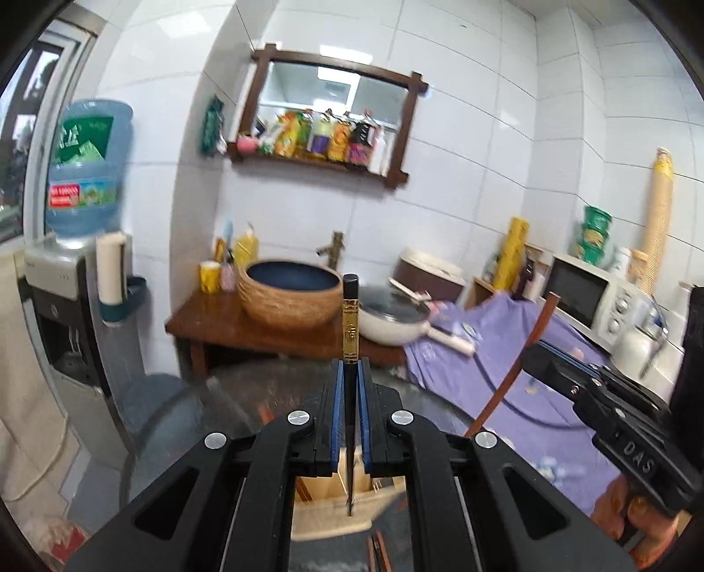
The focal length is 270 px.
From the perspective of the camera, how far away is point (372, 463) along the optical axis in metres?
0.062

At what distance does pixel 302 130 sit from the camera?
0.892m

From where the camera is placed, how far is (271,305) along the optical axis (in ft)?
2.533

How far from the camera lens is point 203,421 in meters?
0.438

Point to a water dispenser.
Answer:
(71, 308)

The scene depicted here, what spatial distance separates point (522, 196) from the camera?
1.187 metres

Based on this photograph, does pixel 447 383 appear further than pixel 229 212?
No

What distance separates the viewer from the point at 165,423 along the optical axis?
39.2 cm

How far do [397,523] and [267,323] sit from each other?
66.7cm

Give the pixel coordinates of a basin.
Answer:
(291,291)

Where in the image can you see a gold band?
(350,326)

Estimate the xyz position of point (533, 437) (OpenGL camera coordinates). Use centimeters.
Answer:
(56.2, -43.8, -61.1)

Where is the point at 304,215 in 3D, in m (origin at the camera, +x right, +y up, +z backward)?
(-0.199, 0.340, -1.099)

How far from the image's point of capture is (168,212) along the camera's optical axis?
0.643m

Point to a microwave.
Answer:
[590, 299]

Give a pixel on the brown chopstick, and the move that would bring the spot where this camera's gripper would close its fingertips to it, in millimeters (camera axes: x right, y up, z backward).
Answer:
(507,381), offset (95, -17, -8)

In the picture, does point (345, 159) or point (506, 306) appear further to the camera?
point (506, 306)

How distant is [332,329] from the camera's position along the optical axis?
91.6cm

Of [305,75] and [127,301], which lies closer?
[127,301]

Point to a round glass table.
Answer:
(198,409)

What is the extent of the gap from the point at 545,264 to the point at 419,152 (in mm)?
748

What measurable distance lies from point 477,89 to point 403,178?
2.254 feet

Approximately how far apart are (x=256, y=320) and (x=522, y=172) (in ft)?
4.850
